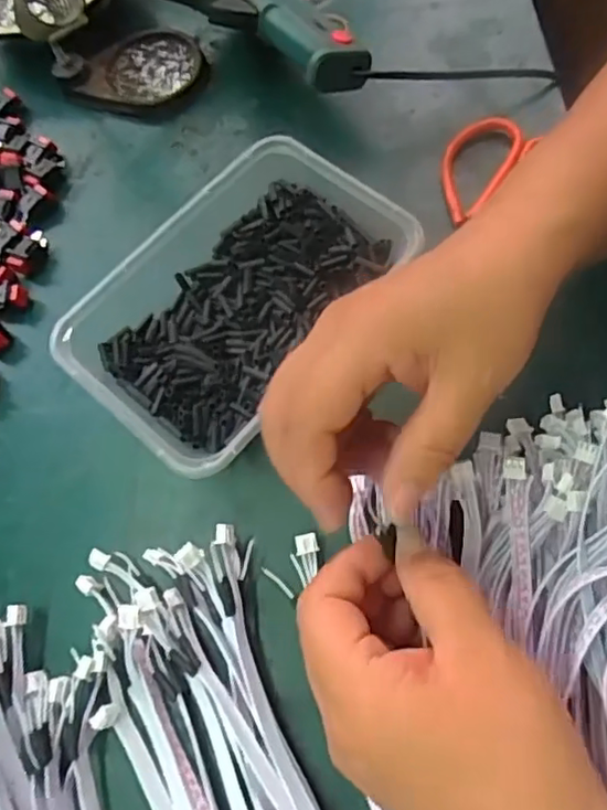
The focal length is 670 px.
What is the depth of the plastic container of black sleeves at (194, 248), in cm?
34.3
